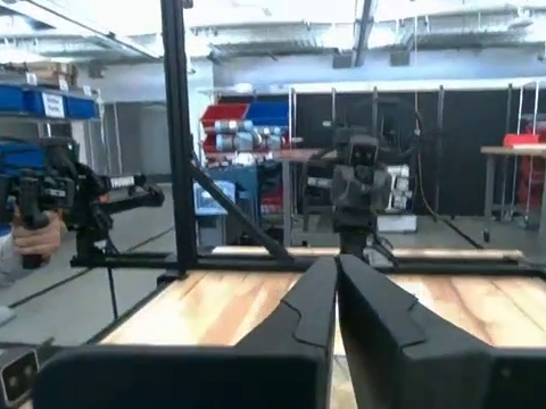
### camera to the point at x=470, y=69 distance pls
Approximately 15.1 ft.

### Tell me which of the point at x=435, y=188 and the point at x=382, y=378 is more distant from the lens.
The point at x=435, y=188.

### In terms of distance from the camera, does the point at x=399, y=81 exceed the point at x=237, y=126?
Yep.

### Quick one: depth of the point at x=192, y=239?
Approximately 2.6 ft.

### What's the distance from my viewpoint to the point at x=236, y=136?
Approximately 9.3 ft.

